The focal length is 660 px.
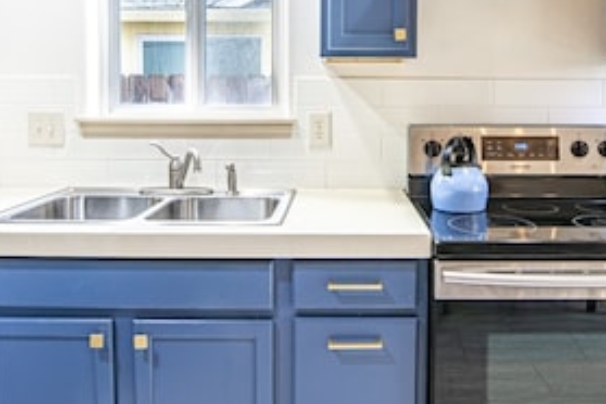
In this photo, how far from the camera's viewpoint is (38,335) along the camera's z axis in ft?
5.99

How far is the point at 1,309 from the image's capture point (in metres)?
1.83

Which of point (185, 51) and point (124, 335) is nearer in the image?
point (124, 335)

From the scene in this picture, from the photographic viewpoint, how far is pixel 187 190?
2354 millimetres

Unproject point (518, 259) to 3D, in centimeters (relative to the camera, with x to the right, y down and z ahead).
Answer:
(54, 14, 164)

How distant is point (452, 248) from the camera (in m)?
1.65

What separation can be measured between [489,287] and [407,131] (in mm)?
812

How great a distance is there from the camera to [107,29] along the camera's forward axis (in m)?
2.46

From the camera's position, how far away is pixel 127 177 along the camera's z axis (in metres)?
2.46

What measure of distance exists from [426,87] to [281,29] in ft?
1.84

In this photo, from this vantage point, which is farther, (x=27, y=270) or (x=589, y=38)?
(x=589, y=38)

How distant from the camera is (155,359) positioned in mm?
1813

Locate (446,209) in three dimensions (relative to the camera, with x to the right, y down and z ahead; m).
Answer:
(0.44, 0.02, 2.01)

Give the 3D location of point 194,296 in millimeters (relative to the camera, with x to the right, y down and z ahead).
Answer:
(-273, 236, 1776)

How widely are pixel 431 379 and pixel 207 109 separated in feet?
4.15

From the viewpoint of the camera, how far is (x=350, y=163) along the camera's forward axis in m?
2.38

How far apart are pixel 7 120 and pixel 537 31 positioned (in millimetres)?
1920

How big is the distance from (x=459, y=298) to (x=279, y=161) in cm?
96

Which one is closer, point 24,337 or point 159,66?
point 24,337

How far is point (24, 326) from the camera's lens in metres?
1.82

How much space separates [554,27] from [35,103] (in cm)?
187
